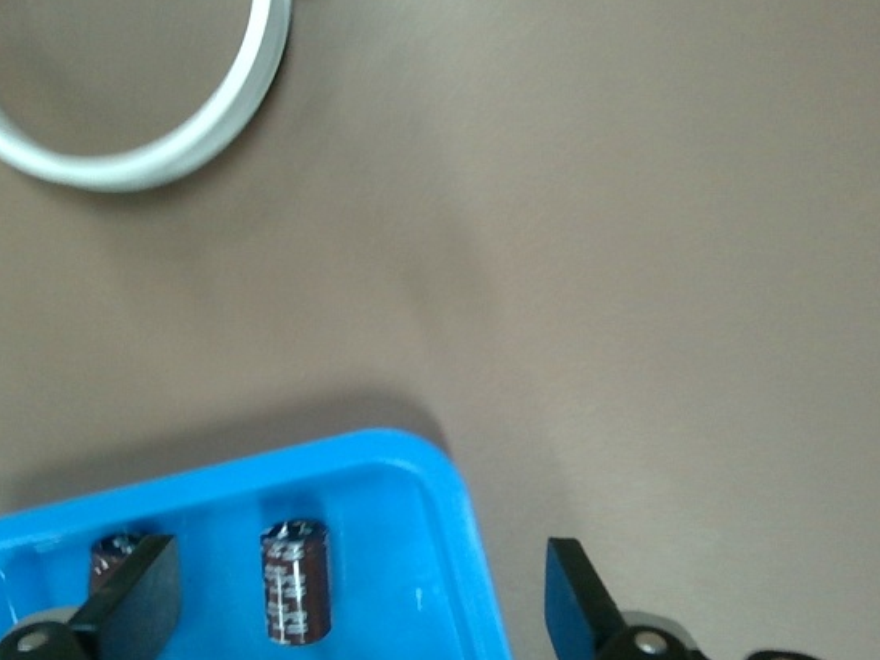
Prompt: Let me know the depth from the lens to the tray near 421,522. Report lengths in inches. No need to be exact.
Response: 11 in

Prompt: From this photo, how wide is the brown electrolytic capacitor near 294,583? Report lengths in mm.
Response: 25 mm

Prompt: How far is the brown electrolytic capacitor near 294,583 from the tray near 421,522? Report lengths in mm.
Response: 65 mm

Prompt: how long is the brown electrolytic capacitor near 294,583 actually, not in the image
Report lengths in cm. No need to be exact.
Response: 5 cm

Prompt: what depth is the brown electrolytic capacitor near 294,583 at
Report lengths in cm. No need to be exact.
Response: 24 cm

